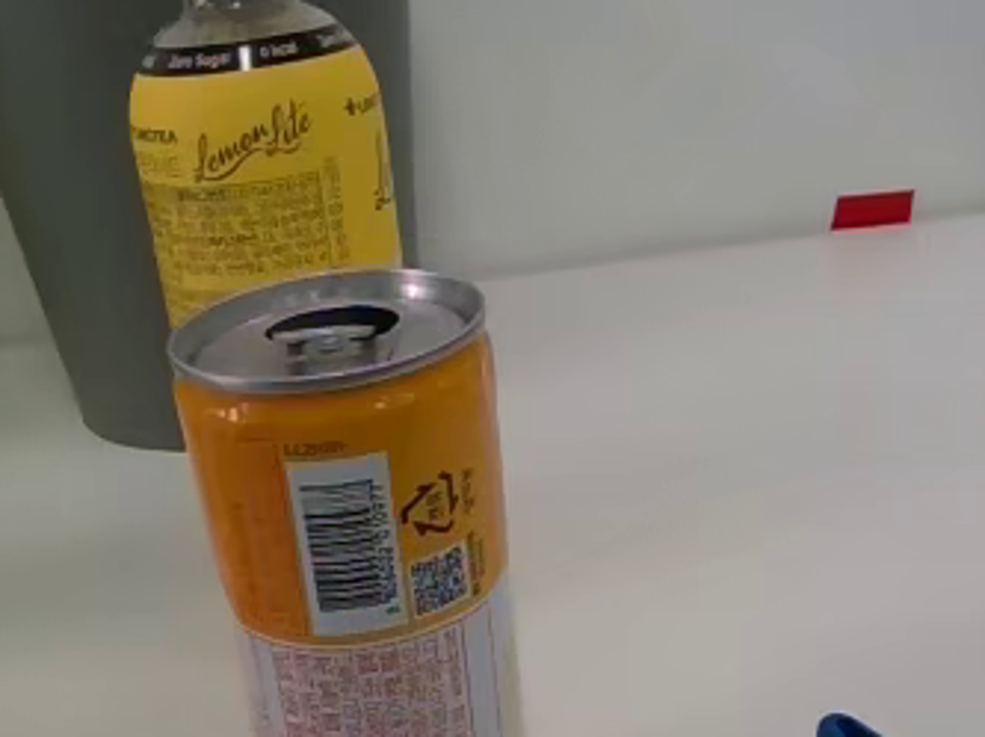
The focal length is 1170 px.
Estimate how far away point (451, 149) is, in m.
0.613
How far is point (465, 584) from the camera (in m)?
0.188
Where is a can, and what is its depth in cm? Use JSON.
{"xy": [347, 472], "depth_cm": 17.1}
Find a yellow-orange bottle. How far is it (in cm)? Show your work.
Position in the image: (255, 131)
Edge pixels: (132, 105), (364, 55)
Size in the image = √((364 − 132)² + (105 − 55)²) = 237 px
Actual size ≈ 5.7 cm
Depth = focal length × actual size ÷ size in the image = 1170 × 5.7 ÷ 237 = 28.1 cm
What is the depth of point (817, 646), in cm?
31.2
